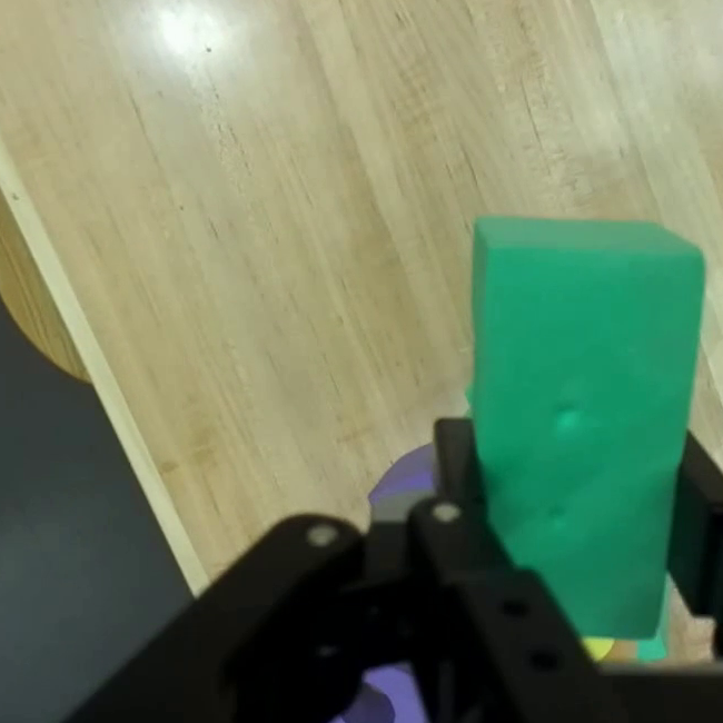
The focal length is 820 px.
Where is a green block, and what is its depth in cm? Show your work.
Position in the image: (590, 286)
Edge pixels: (476, 424), (684, 432)
Size in the image = √((684 - 476)² + (432 - 424)²) = 208 px
Actual size ≈ 3.7 cm
Distance from the camera = focal length × actual size / size in the image = 820 × 3.7 / 208 = 14.6 cm
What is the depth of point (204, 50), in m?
0.434
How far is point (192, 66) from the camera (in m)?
0.439
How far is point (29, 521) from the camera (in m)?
1.999
